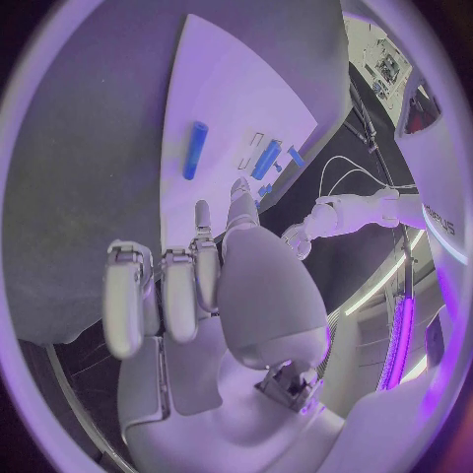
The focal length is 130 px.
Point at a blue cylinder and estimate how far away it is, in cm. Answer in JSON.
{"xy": [199, 130], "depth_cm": 9.8}
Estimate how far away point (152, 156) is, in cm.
10.1
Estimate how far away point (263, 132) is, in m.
0.176
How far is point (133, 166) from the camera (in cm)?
9.3
